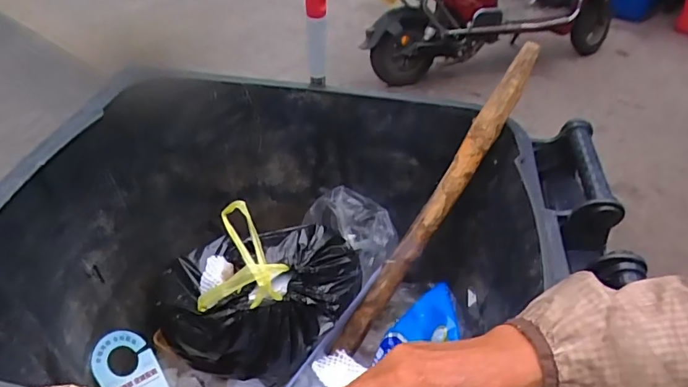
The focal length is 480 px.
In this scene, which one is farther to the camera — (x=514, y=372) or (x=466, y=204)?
(x=466, y=204)

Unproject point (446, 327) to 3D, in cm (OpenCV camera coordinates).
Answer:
(12.2, 16.1, 57.8)

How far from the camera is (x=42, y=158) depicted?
0.559 metres

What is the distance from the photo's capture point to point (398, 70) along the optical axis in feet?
8.387

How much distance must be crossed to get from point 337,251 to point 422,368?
38.3 cm

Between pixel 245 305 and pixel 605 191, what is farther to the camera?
pixel 245 305

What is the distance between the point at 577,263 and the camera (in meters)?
0.550

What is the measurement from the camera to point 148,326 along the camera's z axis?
78.7 cm

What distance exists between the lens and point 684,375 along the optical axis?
322 mm

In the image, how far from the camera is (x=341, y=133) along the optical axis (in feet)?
2.464

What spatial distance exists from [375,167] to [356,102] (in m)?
0.114

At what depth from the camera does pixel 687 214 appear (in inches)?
75.95

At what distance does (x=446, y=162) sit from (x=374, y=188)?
12.5cm

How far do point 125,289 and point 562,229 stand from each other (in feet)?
2.034

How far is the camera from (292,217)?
0.871 meters

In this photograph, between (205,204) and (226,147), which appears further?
(205,204)

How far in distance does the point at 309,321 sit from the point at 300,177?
26.4 centimetres

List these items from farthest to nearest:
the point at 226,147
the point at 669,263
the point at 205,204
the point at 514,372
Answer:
the point at 669,263 → the point at 205,204 → the point at 226,147 → the point at 514,372

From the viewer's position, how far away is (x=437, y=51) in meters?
2.361

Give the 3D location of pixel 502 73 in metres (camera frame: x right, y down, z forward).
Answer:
(0.878, -0.668, 2.686)

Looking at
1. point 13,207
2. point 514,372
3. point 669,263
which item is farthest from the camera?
point 669,263

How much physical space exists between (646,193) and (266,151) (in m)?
1.797

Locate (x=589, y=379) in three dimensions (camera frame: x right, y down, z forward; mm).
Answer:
(155, 118, 305)
